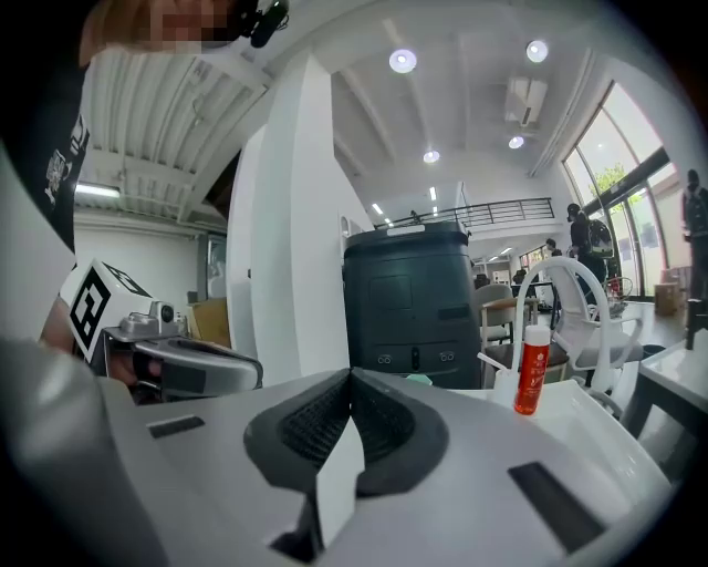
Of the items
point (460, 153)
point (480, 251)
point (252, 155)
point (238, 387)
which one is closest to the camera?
point (238, 387)

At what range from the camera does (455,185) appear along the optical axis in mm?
4751

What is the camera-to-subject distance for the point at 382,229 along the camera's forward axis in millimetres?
554

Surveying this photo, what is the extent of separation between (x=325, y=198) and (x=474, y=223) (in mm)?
6250

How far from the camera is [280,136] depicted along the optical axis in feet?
1.466

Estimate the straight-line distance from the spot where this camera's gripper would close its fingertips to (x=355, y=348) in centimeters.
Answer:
56.3

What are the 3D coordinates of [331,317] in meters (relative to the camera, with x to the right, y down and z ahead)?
(-0.074, 0.104, 0.524)

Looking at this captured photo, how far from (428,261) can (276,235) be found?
0.504 m

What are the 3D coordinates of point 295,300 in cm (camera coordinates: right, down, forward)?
(-14.5, 4.0, 39.8)

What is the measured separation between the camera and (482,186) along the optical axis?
14.446 ft

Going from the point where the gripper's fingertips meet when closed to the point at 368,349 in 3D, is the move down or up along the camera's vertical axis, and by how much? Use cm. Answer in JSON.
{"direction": "down", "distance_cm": 19.4}

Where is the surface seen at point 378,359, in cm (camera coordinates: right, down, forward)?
(9.2, 28.3, 59.8)

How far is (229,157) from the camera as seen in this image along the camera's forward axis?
1.251m

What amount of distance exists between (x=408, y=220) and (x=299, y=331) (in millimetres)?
5997

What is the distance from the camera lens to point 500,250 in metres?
4.914

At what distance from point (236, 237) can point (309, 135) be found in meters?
0.970

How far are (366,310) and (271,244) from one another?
0.396m

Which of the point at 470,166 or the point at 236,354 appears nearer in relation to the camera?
the point at 236,354

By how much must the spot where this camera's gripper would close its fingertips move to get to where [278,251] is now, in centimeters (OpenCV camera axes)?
(-19.6, -14.0, 31.1)

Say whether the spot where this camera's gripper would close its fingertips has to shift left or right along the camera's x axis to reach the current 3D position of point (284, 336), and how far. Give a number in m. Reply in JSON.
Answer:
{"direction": "left", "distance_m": 0.173}

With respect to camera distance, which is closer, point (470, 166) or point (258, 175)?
point (258, 175)

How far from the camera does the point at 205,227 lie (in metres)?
2.245

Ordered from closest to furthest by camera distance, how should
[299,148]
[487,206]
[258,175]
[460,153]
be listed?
[299,148] → [258,175] → [460,153] → [487,206]

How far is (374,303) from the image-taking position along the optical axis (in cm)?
61.2

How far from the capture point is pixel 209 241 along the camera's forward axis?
1.536 m

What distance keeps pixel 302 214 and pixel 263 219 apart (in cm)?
12.7

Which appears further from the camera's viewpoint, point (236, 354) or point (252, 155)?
point (252, 155)
